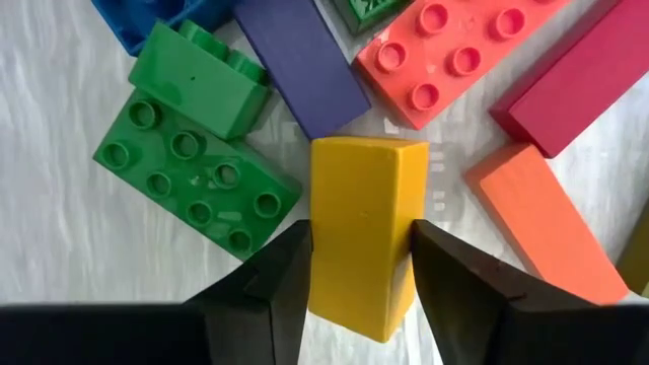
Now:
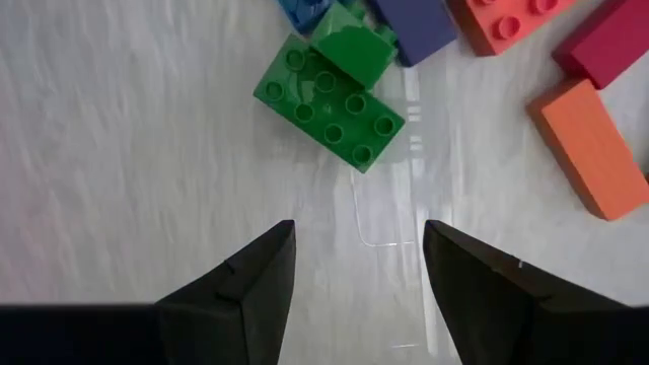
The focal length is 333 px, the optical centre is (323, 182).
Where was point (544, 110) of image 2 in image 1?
[482, 181]
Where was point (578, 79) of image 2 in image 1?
[522, 144]
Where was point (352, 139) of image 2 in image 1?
[225, 221]
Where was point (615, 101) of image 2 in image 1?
[571, 170]
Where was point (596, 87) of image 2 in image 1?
[545, 155]
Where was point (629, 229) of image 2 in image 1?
hidden
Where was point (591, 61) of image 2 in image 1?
[535, 124]
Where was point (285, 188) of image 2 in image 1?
[161, 272]
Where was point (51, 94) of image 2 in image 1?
out of view
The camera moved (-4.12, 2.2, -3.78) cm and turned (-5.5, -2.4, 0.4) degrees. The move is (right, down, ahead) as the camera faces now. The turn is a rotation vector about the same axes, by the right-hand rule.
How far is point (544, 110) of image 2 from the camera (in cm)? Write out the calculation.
Match in image 1: (482, 181)
Lens distortion: small
Without the rotation = (482, 181) rotated by (5.5, 2.4, -0.4) degrees = (500, 147)
Disparity in x = 500 - 544 = -44 px
Pixels from centre = 500 - 323 = 177 px
Depth = (focal length * move right - pixels from centre * move ahead) / disparity = (333 * (-4.12) - 177 * (-3.78)) / (-44) = (-1371.96 - (-669.06)) / (-44) = -702.9 / (-44) = 16.0 cm
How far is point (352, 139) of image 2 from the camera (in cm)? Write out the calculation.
Match in image 1: (225, 221)
Lens distortion: small
Without the rotation = (225, 221) rotated by (5.5, 2.4, -0.4) degrees = (241, 189)
Disparity in x = 241 - 352 = -111 px
Pixels from centre = 241 - 323 = -82 px
Depth = (focal length * move right - pixels from centre * move ahead) / disparity = (333 * (-4.12) - (-82) * (-3.78)) / (-111) = (-1371.96 - 309.96) / (-111) = -1681.92 / (-111) = 15.2 cm
